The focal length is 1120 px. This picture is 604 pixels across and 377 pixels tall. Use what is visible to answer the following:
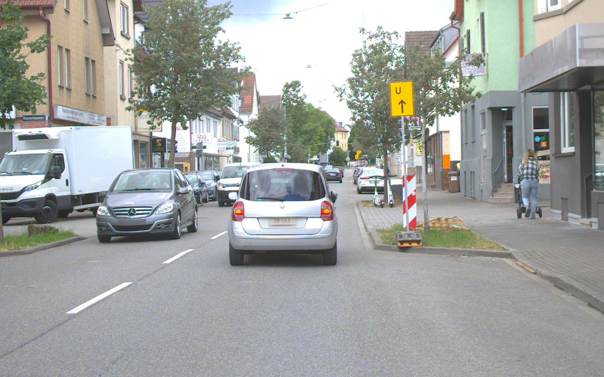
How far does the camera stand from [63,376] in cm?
793

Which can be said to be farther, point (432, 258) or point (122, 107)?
point (122, 107)

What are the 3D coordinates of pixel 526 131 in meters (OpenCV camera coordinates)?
(7.96, -2.01, 39.69)

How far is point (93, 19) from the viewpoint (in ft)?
150

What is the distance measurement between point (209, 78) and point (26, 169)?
42.5ft

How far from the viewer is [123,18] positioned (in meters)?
52.6

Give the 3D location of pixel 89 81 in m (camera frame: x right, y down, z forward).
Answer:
(-8.58, -4.32, 45.14)

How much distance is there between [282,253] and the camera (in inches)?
661

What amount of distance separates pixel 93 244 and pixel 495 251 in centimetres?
858

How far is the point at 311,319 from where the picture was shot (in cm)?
1096

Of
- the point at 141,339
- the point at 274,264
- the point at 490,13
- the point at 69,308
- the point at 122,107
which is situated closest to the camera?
the point at 141,339

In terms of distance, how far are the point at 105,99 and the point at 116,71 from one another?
5086 millimetres

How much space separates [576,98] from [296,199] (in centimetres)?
1226

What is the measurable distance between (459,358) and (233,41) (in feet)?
118

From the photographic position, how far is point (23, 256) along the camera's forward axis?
20.0 meters

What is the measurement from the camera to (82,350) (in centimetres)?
910

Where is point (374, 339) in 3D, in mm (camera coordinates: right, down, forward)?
(628, 1306, 9736)

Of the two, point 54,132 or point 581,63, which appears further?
point 54,132

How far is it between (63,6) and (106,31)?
8587 millimetres

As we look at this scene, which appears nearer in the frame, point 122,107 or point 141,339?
point 141,339

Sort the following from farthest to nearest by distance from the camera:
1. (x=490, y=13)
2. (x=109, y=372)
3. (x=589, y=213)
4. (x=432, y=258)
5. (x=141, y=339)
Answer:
(x=490, y=13) → (x=589, y=213) → (x=432, y=258) → (x=141, y=339) → (x=109, y=372)

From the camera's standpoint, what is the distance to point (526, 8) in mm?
39617

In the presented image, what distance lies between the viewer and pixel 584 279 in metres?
14.1
